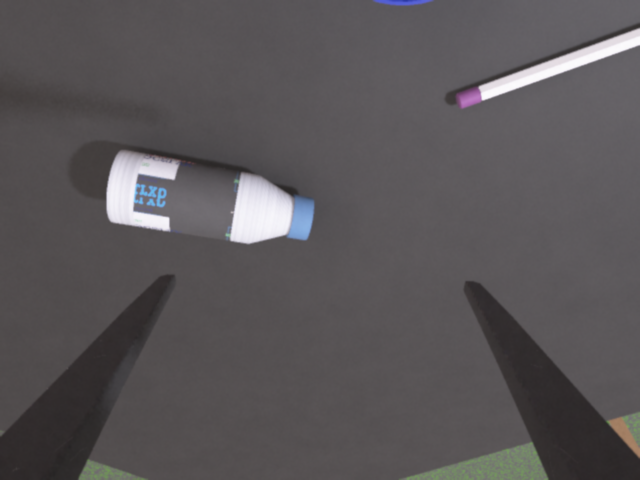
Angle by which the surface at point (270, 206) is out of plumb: 36 degrees
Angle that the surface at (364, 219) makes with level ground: 0 degrees
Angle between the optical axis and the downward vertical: 42 degrees
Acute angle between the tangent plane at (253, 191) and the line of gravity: 22 degrees
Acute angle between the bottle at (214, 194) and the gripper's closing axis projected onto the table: 13 degrees
